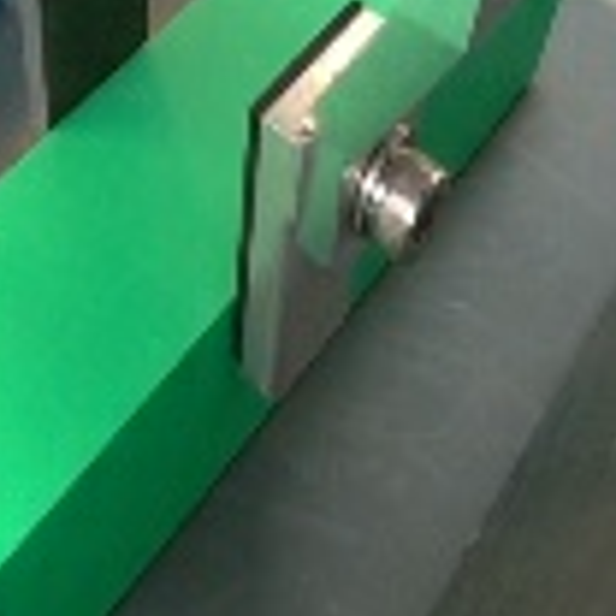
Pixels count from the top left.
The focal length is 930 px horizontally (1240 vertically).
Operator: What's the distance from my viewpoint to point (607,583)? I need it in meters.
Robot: ~0.130 m
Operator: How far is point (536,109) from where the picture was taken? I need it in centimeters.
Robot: ~21.9 cm
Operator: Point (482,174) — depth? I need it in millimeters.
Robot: ~206 mm
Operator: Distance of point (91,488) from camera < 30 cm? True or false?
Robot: true
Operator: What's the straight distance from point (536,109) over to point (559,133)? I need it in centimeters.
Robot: ~0.7 cm
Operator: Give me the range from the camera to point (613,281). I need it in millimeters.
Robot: ~197 mm
